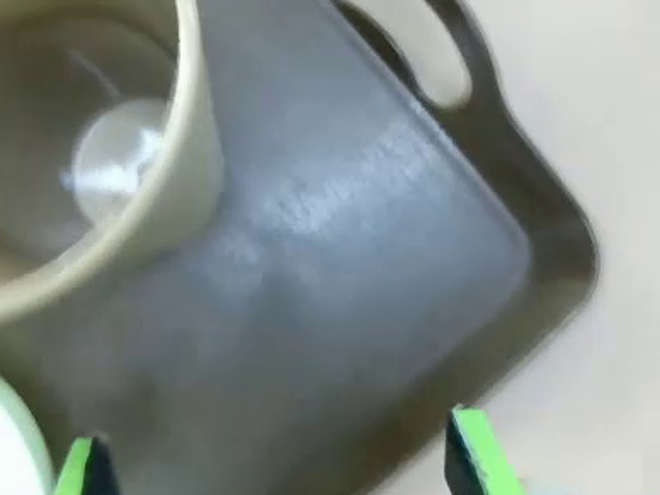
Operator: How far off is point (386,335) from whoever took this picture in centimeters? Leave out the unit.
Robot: 26.2
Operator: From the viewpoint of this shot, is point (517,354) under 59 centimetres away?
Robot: yes
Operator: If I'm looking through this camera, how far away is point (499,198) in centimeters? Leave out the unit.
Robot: 26.4
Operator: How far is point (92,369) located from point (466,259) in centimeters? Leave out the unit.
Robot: 17.0
